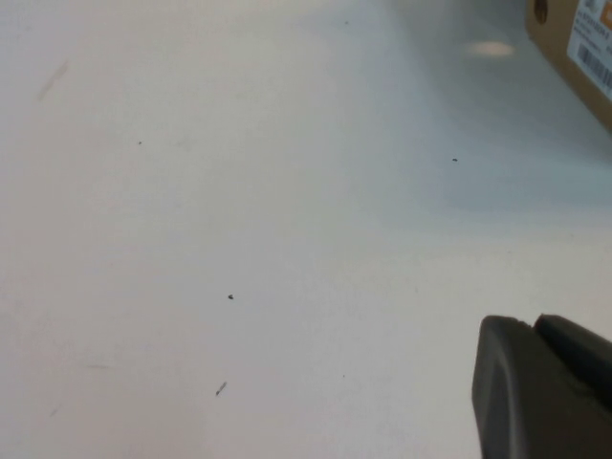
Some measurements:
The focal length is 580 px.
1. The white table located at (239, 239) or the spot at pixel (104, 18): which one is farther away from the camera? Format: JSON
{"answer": "spot at pixel (104, 18)"}
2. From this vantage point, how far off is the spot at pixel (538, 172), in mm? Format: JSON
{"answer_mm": 337}
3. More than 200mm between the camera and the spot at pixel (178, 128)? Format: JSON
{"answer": true}
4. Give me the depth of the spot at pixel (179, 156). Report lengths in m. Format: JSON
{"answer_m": 0.353}
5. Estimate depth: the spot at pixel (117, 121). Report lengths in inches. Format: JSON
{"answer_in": 15.0}
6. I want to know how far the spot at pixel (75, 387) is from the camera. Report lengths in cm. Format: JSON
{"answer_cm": 23.7}
